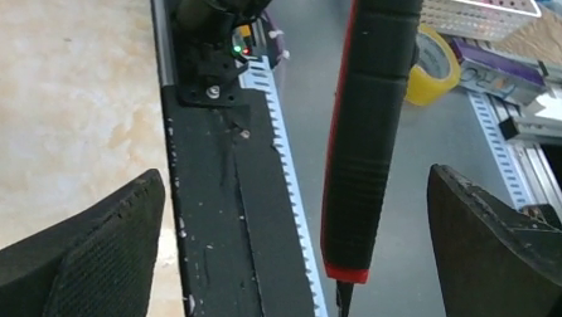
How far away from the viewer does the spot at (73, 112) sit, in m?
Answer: 0.475 m.
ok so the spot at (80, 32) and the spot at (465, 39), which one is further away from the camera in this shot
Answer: The spot at (465, 39).
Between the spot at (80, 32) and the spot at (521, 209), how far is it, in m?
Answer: 0.585 m.
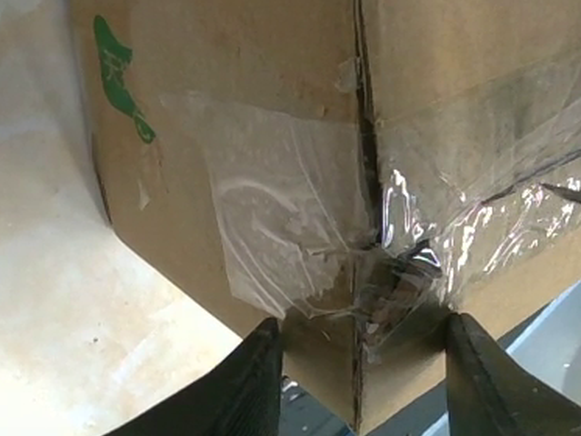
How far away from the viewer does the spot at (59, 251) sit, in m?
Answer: 0.216 m.
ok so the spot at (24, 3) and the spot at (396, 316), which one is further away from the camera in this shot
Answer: The spot at (24, 3).
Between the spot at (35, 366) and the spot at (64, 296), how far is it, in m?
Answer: 0.025 m.
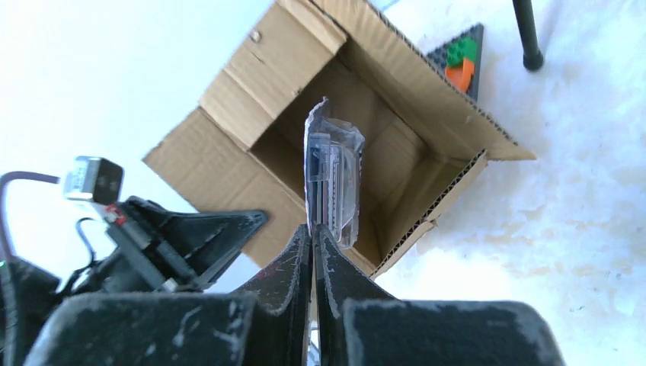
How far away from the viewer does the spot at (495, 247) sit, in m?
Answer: 0.350 m.
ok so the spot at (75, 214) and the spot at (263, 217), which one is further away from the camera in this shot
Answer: The spot at (75, 214).
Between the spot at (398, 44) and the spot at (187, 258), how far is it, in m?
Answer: 0.243 m.
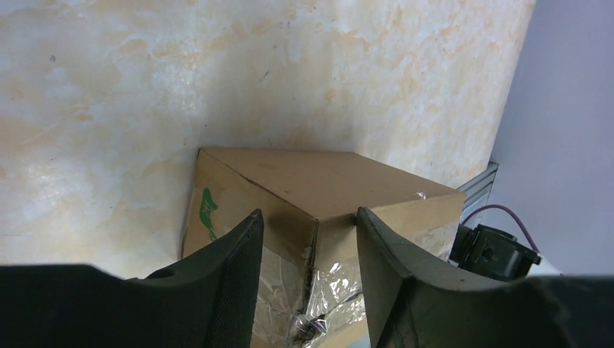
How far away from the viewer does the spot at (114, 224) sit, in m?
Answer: 0.190 m.
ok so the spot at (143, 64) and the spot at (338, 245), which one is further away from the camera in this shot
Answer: The spot at (143, 64).
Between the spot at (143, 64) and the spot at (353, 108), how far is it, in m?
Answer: 0.192 m.
